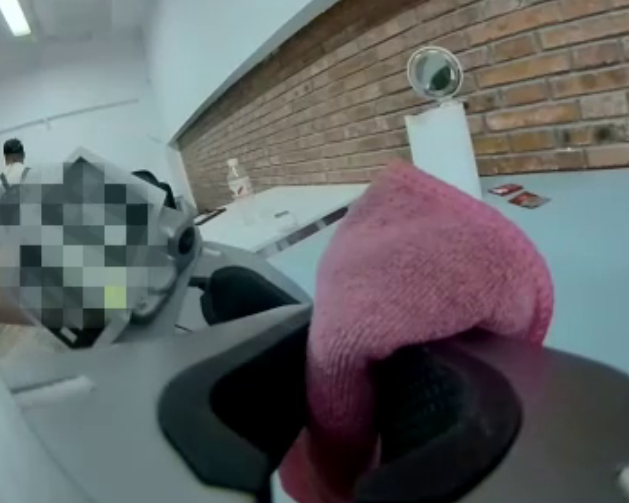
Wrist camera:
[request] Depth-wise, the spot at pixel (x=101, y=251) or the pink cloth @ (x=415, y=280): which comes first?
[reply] Of the spot at pixel (x=101, y=251) and the pink cloth @ (x=415, y=280), the shallower in depth is the pink cloth @ (x=415, y=280).
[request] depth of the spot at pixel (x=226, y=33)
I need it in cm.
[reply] The range from the camera to the spot at pixel (x=226, y=33) is 108.5 cm.
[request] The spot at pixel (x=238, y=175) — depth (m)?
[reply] From where the picture was taken, the spot at pixel (x=238, y=175) is about 0.840 m away.
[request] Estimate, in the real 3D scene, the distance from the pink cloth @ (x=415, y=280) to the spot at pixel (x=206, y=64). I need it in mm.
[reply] The actual distance between the pink cloth @ (x=415, y=280) and the spot at pixel (x=206, y=64) is close to 1896 mm.
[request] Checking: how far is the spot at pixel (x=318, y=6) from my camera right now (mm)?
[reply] The distance between the lens and the spot at pixel (x=318, y=6) is 662 mm.
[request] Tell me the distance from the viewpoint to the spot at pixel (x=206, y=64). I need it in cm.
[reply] The spot at pixel (x=206, y=64) appears at a camera distance of 139.3 cm.
